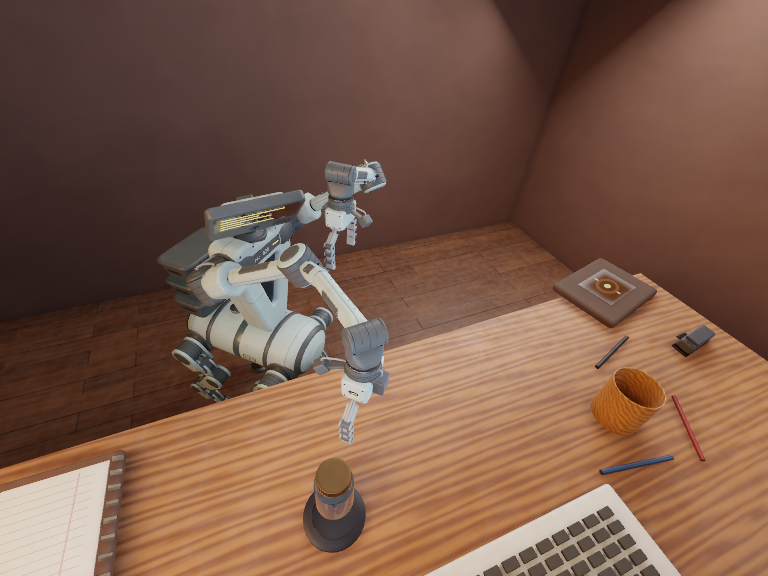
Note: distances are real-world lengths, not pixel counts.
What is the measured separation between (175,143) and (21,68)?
1.920 feet

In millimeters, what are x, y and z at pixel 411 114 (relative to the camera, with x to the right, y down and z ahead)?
(174, -1098, 2313)

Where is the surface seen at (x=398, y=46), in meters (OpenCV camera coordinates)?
(0.080, -1.339, 2.028)

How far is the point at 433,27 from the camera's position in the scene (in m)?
2.039

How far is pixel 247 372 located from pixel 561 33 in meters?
2.860

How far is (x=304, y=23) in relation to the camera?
5.866 feet

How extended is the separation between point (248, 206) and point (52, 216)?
5.427 ft

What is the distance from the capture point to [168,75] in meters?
1.703

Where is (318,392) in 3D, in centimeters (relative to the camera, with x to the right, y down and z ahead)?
(-18.9, 30.2, 105.6)

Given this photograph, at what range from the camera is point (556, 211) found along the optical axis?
286.5 cm

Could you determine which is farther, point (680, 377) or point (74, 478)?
point (680, 377)

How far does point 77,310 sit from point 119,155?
102.4 cm

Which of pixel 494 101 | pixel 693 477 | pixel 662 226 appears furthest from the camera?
pixel 494 101

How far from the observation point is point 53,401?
1.762 metres

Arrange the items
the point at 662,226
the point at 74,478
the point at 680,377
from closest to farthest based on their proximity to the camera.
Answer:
1. the point at 74,478
2. the point at 680,377
3. the point at 662,226

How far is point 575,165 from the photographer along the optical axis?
262.6 cm

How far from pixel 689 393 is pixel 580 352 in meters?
0.326

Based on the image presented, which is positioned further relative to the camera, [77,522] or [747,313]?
[747,313]

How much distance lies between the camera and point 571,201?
2.722 m

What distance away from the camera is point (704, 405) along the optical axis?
1118 millimetres

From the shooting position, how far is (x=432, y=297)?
8.240ft

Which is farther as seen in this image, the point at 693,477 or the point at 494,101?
the point at 494,101

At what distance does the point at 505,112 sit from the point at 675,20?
962mm
